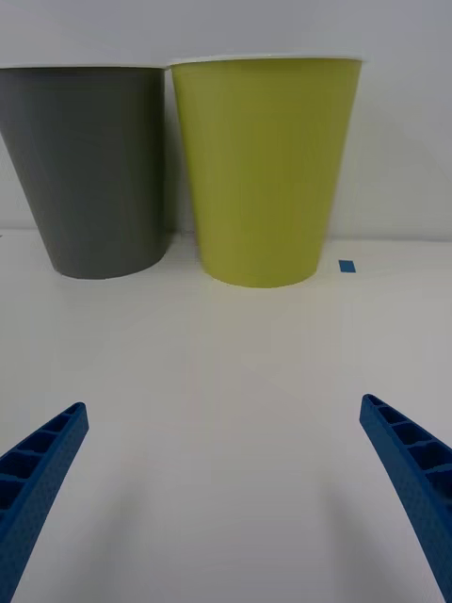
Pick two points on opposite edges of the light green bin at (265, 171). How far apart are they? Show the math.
Physical span ≈ 22.7 cm
Opposite edges: (266, 58), (266, 287)
Apparent span = 287 - 58 = 229 px
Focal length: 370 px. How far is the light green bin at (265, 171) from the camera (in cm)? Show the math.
Distance from the camera = focal length · physical span / apparent span = 370 · 22.7 / 229 = 36.7 cm
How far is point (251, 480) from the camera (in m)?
0.225
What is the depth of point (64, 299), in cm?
42.0
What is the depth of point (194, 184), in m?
0.411
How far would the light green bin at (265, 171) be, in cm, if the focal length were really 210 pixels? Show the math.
Distance from the camera = focal length · physical span / apparent span = 210 · 22.7 / 229 = 20.8 cm
